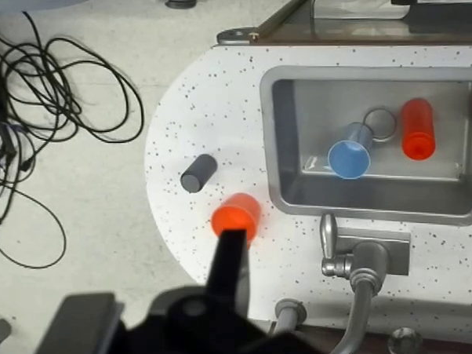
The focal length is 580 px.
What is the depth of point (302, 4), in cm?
77.8
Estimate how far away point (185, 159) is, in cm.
71.3
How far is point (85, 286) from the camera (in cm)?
161.1
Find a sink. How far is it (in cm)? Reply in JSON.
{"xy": [388, 195], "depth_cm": 66.6}
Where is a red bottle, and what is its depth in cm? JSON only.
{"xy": [417, 126], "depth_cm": 59.0}
